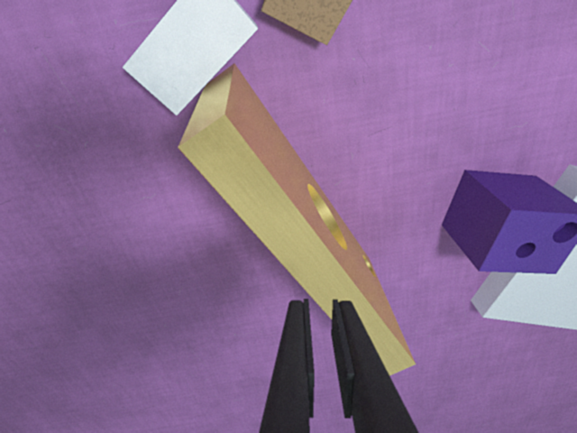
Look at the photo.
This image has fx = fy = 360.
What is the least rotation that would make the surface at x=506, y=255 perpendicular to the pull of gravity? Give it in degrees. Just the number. 0
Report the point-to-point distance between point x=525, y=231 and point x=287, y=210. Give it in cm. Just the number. 18.0
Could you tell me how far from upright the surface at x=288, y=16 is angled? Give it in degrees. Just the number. 70
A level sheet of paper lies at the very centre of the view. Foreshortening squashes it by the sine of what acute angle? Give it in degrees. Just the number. 57
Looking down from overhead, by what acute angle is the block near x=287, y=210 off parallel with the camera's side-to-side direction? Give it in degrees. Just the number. 57
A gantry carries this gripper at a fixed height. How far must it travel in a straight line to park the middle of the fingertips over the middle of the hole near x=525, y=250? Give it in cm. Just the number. 17.5
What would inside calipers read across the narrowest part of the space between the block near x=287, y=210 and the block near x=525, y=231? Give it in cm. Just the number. 6.8
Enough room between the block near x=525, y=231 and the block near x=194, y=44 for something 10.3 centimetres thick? Yes.
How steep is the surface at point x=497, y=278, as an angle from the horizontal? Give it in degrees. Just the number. 90
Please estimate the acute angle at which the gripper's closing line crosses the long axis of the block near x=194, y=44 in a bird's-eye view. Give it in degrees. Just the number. 42
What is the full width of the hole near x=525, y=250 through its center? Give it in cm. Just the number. 1.4
